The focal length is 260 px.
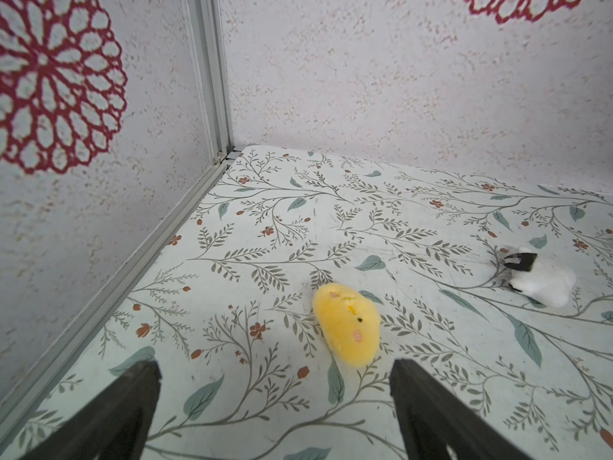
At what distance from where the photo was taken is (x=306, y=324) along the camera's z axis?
0.721ft

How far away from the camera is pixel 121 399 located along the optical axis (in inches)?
2.64

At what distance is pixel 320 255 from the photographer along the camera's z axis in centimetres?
27.5

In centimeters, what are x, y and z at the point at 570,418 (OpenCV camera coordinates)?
(17.4, 11.7, 19.1)

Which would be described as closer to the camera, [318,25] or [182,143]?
[318,25]

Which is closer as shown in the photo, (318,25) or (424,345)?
(424,345)

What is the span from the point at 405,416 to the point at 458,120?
1.375ft

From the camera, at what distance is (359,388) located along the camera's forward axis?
18.9 cm

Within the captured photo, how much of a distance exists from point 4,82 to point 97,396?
0.243 m

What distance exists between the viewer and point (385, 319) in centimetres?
23.0

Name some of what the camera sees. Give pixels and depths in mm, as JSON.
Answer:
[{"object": "yellow plush toy", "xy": [347, 324], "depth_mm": 194}, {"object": "small white toy", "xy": [540, 281], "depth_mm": 242}]

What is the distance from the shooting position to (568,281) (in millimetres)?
242

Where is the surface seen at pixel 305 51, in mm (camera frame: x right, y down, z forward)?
(-3, -250, 382)

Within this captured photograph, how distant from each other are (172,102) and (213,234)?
204 millimetres

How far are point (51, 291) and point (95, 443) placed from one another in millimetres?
257

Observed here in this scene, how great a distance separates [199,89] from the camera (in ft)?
1.320

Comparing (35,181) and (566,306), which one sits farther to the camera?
(566,306)

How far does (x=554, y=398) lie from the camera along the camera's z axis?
19.9 centimetres
